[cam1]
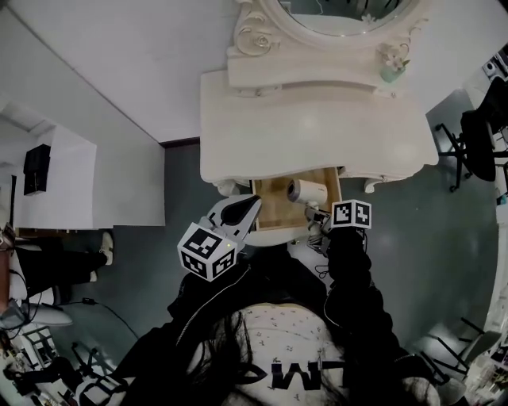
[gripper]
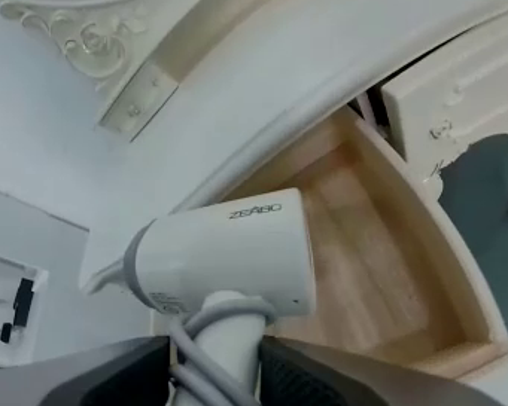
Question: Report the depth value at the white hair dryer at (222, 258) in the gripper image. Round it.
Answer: about 10 cm

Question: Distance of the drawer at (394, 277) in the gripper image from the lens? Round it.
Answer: about 20 cm

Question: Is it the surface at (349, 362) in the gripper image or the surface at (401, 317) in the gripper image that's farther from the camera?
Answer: the surface at (401, 317) in the gripper image

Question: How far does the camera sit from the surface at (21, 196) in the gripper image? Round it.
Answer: about 61 cm

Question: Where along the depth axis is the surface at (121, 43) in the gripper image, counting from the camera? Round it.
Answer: about 37 cm

